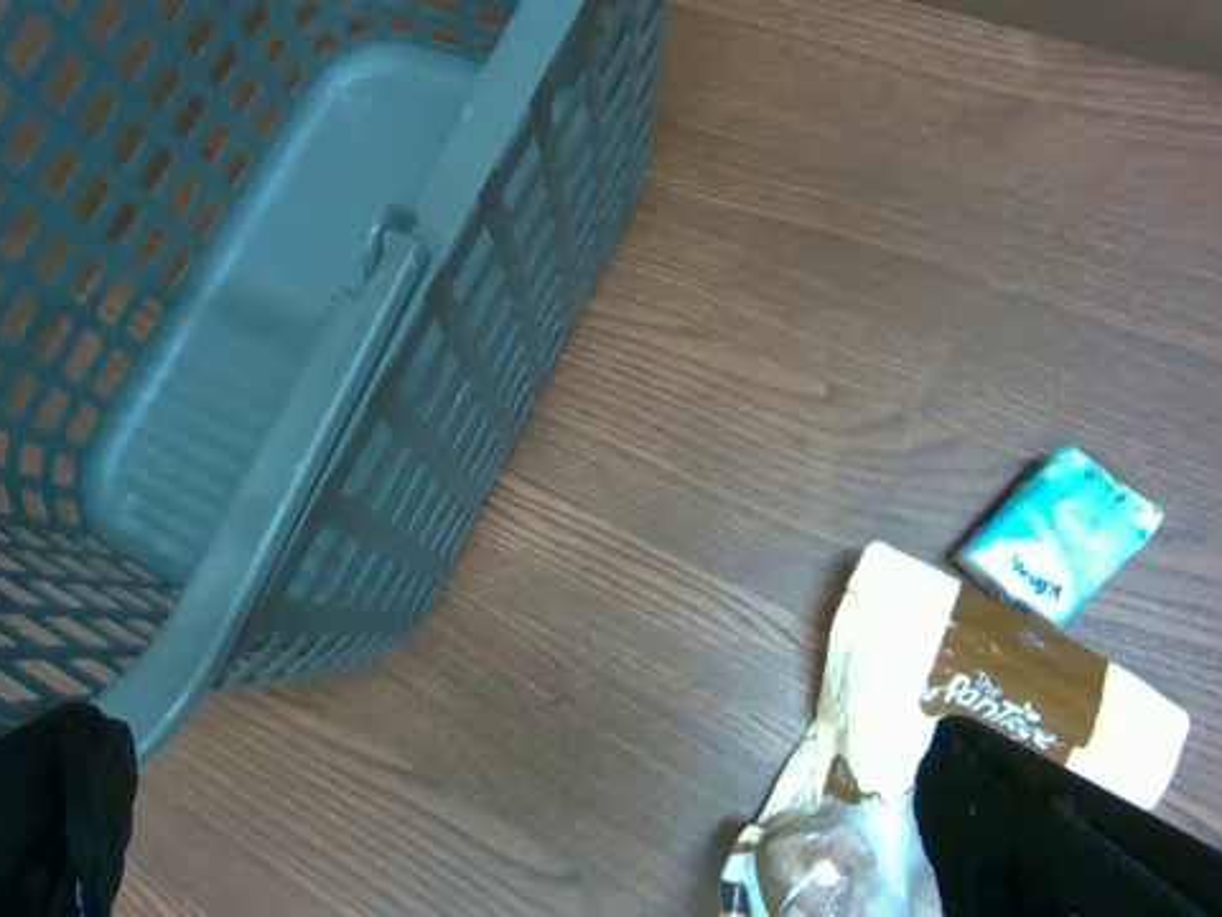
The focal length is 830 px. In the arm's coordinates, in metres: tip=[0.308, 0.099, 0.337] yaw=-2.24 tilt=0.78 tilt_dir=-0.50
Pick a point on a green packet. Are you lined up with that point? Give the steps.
Green packet: at (1070, 526)
Spot straight below the gripper: (623, 731)
Offset right in the image ≈ 0.209 m
Offset up in the image ≈ 0.092 m
Image right, in the arm's axes = (cos(yaw), sin(yaw)) = (cos(-2.24), sin(-2.24)) = (-0.620, -0.784)
Image up, in the arm's axes = (-sin(yaw), cos(yaw)) = (0.784, -0.620)
Move = offset right × image right + offset up × image up = 0.209 × (-0.620, -0.784) + 0.092 × (0.784, -0.620) = (-0.057, -0.221) m
New position = tip + move = (0.308, 0.099) + (-0.057, -0.221) = (0.251, -0.122) m
Length of the move = √((-0.057)² + (-0.221)²) = 0.228 m
Lined up (within 0.02 m)? 0.228 ≥ 0.02, so no
